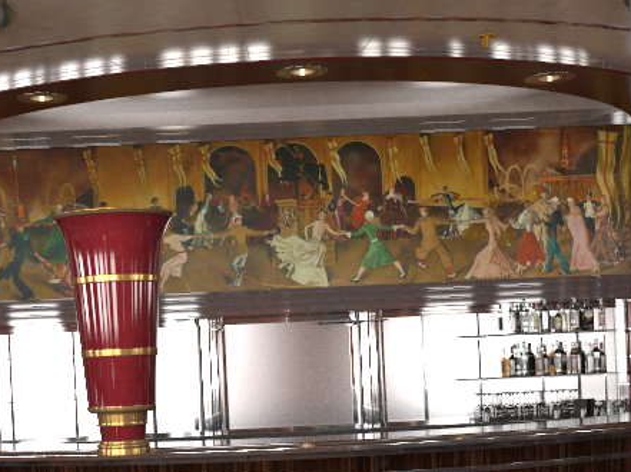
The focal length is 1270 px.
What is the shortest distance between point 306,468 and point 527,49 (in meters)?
3.21

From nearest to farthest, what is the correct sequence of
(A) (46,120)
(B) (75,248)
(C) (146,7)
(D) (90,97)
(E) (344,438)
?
(B) (75,248) → (C) (146,7) → (E) (344,438) → (D) (90,97) → (A) (46,120)

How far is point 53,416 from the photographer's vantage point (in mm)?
11090

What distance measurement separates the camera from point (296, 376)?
11320mm

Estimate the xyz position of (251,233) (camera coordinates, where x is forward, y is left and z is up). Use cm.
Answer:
(1121, 57, 2)

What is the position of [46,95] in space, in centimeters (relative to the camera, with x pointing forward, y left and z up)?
(907, 191, 100)

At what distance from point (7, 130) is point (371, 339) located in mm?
3663

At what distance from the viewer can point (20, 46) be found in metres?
7.99

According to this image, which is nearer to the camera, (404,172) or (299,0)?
(299,0)

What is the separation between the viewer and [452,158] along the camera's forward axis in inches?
451

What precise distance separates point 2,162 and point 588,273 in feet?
17.3

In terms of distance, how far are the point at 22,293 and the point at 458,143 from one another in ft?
13.3

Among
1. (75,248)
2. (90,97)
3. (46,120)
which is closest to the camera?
(75,248)

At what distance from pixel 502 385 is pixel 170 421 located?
300 cm

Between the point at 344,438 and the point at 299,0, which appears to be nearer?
the point at 299,0

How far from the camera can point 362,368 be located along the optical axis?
36.8 ft

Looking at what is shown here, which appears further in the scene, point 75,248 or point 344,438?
point 344,438

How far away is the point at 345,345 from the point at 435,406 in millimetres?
983

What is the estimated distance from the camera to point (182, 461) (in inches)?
321

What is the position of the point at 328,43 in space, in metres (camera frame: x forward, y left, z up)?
(8.39, -0.08, 1.23)

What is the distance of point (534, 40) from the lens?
28.4ft

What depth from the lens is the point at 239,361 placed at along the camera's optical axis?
11.3 meters

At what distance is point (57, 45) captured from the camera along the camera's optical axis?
26.3ft
